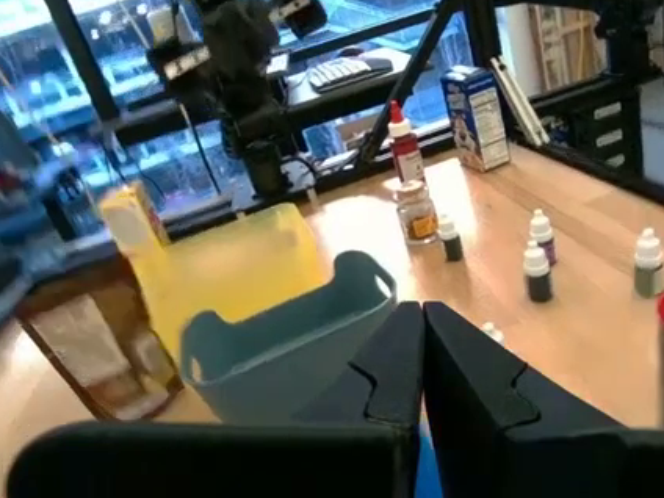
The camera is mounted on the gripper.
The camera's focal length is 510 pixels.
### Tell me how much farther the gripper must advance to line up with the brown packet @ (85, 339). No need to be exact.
approximately 0.22 m

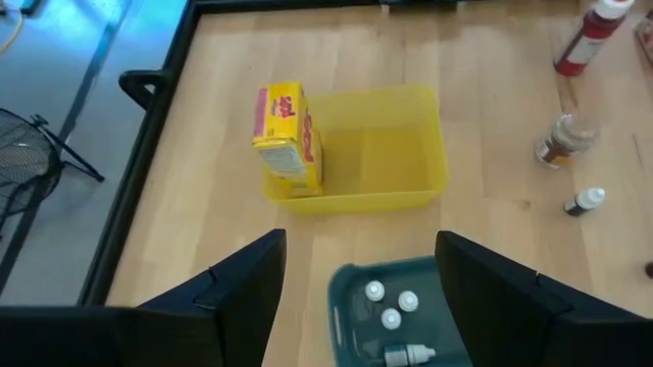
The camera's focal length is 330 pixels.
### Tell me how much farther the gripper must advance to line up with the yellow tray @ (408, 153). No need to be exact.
approximately 0.29 m

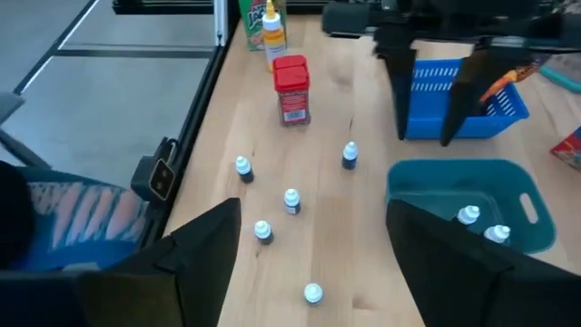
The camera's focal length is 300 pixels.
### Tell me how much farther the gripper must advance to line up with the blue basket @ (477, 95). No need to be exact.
approximately 0.13 m

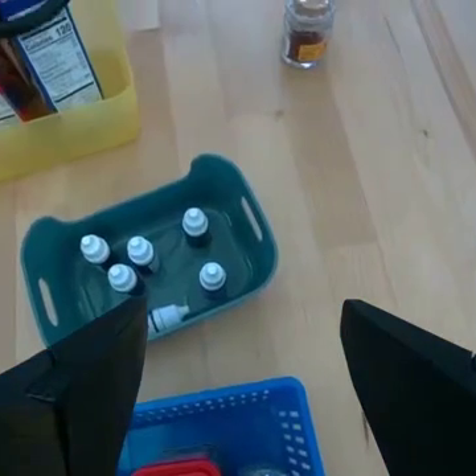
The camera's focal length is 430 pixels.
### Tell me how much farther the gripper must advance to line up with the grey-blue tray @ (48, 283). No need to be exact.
approximately 0.17 m

